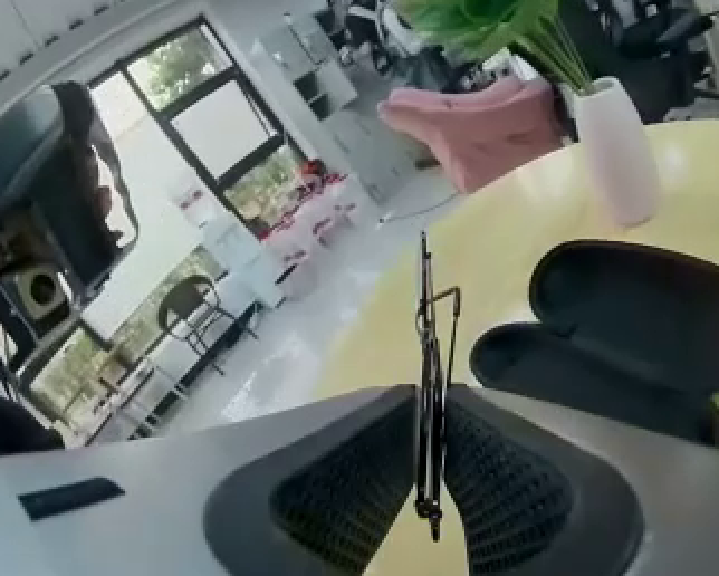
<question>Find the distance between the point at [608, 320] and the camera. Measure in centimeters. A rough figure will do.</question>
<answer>It's about 19 centimeters away.</answer>
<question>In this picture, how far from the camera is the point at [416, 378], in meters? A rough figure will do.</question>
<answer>It's roughly 0.31 meters from the lens.</answer>
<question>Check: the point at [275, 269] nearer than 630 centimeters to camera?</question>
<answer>yes</answer>
